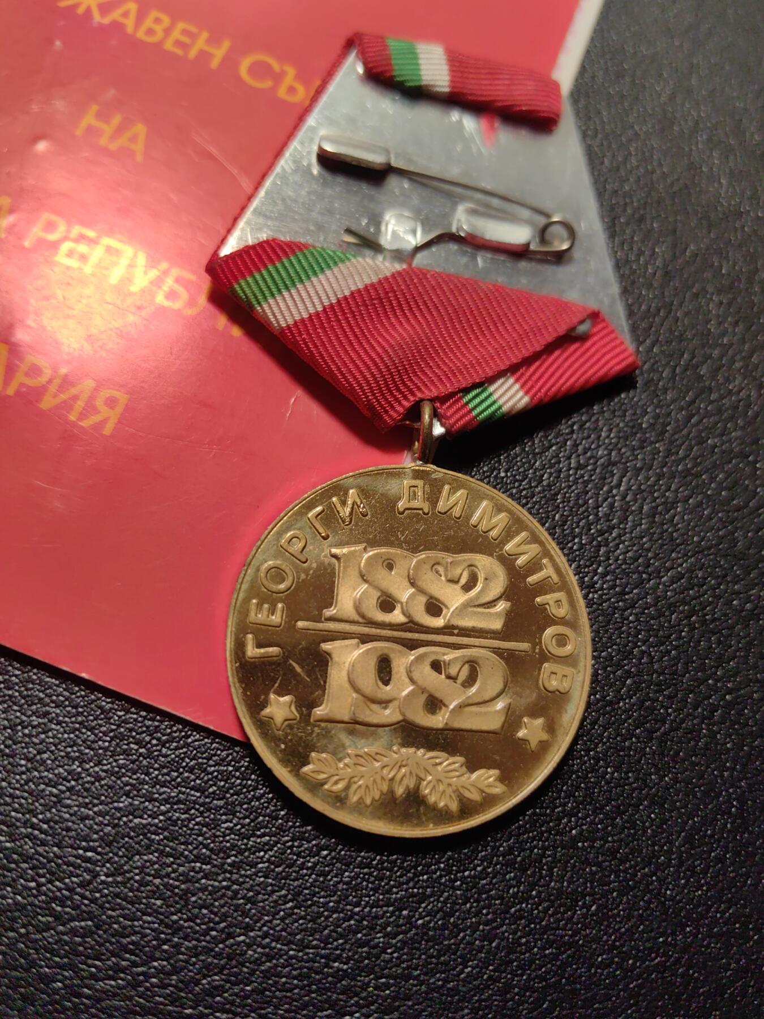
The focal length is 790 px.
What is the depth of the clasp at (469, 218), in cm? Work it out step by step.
Endpoints: (317, 158), (575, 233)
True size ≈ 2.9 cm
Apparent size = √((575 − 317)² + (233 − 158)²) = 269 px
Depth = focal length × true size ÷ apparent size = 790 × 2.9 ÷ 269 = 8.5 cm
